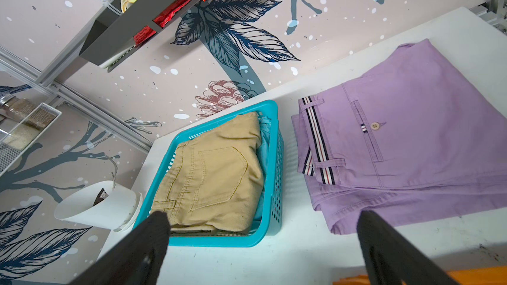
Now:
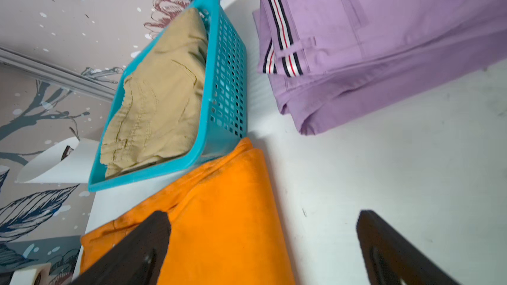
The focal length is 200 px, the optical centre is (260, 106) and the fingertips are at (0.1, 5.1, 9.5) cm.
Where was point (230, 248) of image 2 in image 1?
out of view
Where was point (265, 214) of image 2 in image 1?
out of view
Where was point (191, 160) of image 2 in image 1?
[254, 242]
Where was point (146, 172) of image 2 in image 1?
[205, 240]
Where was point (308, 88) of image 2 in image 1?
[338, 195]
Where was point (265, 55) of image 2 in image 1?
[304, 159]
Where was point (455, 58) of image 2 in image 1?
[441, 203]
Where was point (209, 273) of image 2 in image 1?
out of view
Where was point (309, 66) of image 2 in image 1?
[340, 180]
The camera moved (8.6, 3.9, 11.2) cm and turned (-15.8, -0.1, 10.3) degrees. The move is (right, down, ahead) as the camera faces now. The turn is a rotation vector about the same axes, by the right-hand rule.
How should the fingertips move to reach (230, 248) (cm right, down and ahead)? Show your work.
Match in image 1: out of view, so can't triangulate
Estimated depth ≈ 22.6 cm
Right of the camera ≈ -3.3 cm
Down from the camera ≈ 15.0 cm
From the fingertips = (right, down, depth) − fingertips = (-3.3, 15.0, 22.6) − (0.1, 5.1, 9.5) = (-3.4, 9.9, 13.1) cm
Between the fingers? no
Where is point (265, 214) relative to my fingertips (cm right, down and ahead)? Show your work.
Match in image 1: out of view, so can't triangulate
Estimated depth ≈ 21.9 cm
Right of the camera ≈ 0.5 cm
Down from the camera ≈ 11.1 cm
From the fingertips = (right, down, depth) − fingertips = (0.5, 11.1, 21.9) − (0.1, 5.1, 9.5) = (0.4, 6.0, 12.4) cm
Between the fingers? no
